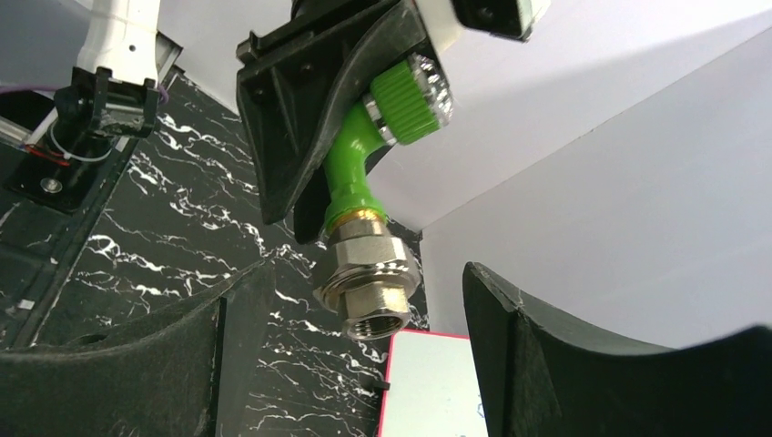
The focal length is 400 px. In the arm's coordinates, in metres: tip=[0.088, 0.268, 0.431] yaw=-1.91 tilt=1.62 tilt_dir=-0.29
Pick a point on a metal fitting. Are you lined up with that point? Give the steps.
Metal fitting: at (365, 275)
Going straight down, the gripper lands at: (365, 269)
Error right in the picture: about -0.003 m
Error up in the picture: about -0.006 m
Picture right, in the arm's axes = (cos(yaw), sin(yaw)) = (cos(-1.91), sin(-1.91)) = (-0.333, -0.943)
Picture up, in the arm's axes = (-sin(yaw), cos(yaw)) = (0.943, -0.333)
Move = error right * picture right + error up * picture up = -0.003 * (-0.333, -0.943) + (-0.006) * (0.943, -0.333) = (-0.005, 0.005) m
Target = tip + move = (0.088, 0.268) + (-0.005, 0.005) = (0.083, 0.273) m
Distance to move = sqrt((-0.005)^2 + 0.005^2) = 0.007 m
Lined up (within 0.02 m)? 0.007 < 0.02, so yes
